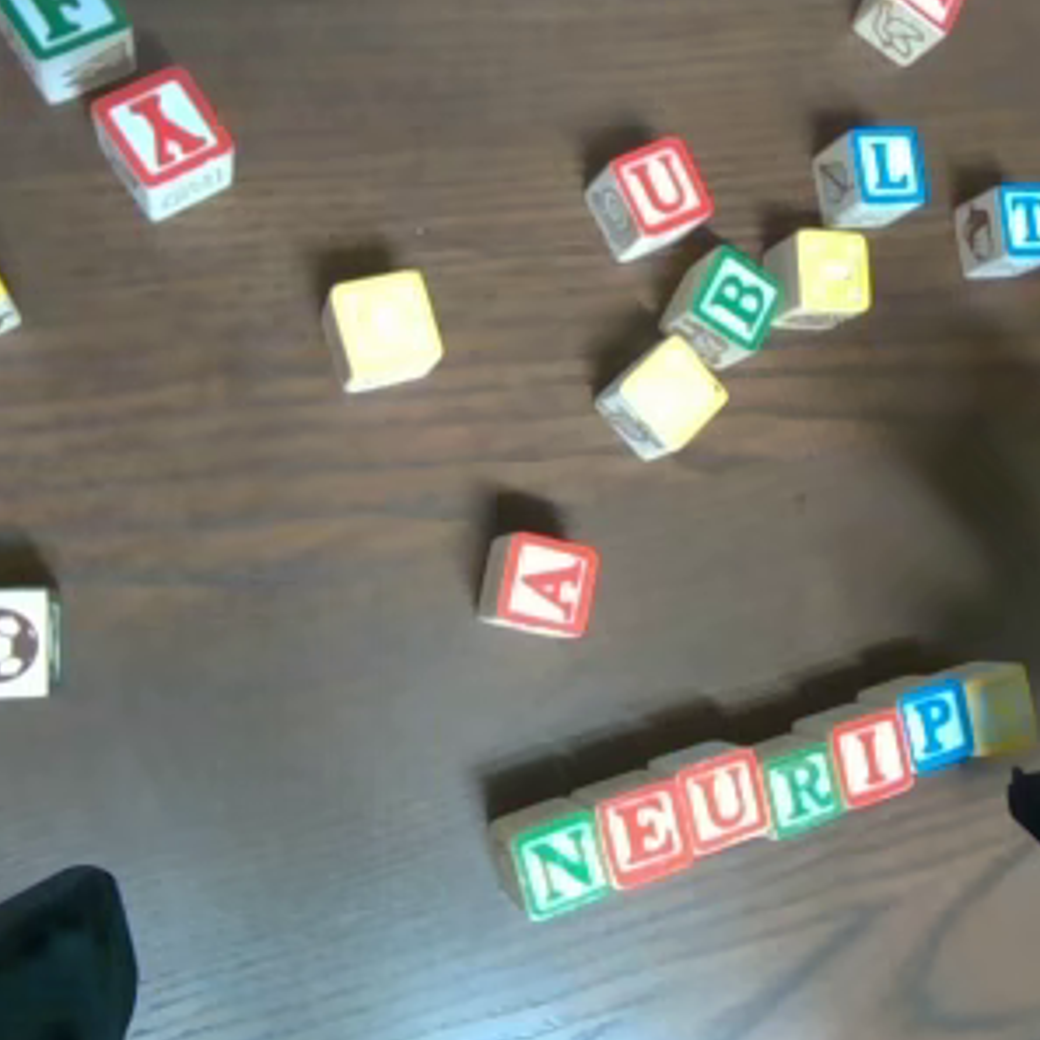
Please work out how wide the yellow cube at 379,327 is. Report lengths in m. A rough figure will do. About 0.03 m, judging by the image.
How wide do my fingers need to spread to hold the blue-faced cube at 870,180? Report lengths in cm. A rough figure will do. Just about 4 cm.
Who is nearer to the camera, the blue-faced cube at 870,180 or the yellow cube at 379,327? Pretty sure it's the yellow cube.
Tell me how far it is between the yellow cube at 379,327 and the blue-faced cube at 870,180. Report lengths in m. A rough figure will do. That's roughly 0.20 m.
